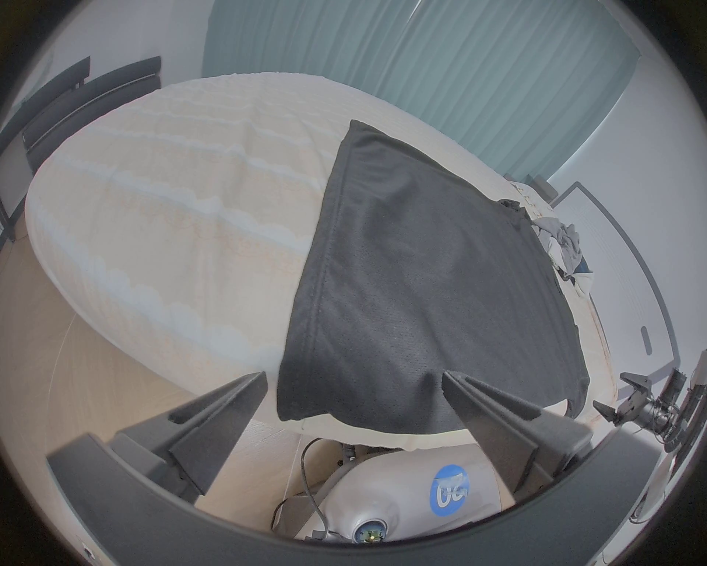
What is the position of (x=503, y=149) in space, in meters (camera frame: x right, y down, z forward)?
(1.247, -1.104, 1.110)

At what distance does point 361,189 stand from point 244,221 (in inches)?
4.41

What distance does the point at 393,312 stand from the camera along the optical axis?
0.12 m

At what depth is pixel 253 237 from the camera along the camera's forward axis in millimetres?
115

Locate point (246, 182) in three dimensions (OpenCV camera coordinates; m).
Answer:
(-0.088, -0.084, 0.136)

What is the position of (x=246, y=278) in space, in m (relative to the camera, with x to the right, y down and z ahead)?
(-0.061, -0.003, 0.102)

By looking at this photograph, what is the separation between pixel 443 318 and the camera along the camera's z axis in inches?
5.29

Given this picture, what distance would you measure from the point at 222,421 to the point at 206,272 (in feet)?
0.26

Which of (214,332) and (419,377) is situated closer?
(214,332)

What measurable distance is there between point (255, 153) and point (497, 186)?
0.90 meters

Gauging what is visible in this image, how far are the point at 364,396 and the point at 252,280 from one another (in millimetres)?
89

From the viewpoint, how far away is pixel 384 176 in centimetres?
21.5

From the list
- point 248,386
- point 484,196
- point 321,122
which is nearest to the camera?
point 248,386

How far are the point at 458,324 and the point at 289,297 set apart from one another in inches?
4.97

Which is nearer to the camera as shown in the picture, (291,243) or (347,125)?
(291,243)

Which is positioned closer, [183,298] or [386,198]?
[183,298]

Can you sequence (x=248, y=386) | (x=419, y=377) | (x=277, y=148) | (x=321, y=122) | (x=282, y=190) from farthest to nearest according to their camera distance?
(x=321, y=122) > (x=277, y=148) > (x=282, y=190) > (x=419, y=377) > (x=248, y=386)

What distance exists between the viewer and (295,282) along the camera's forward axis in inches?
4.42

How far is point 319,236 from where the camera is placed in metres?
0.13

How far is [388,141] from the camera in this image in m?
0.29

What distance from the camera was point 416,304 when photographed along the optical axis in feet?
0.43

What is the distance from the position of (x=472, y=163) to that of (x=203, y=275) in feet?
3.16

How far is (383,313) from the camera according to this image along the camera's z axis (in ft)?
0.39
